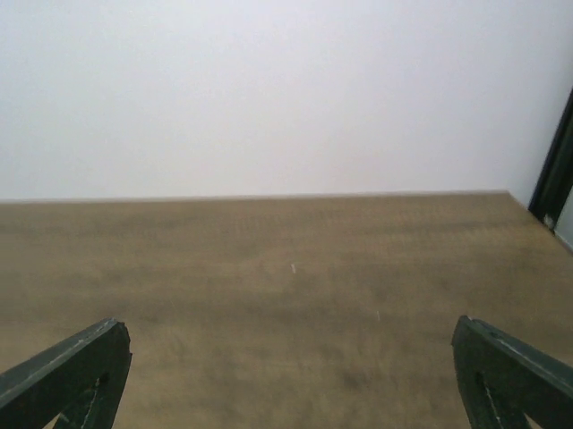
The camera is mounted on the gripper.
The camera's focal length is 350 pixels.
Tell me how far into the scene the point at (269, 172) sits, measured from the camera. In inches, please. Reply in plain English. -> Depth: 20.2 in.
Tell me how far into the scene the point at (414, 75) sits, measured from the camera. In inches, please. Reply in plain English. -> Depth: 16.9 in.
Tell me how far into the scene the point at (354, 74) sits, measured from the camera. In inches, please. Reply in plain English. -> Depth: 17.1 in.
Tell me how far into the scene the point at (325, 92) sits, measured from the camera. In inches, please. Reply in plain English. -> Depth: 17.6 in.
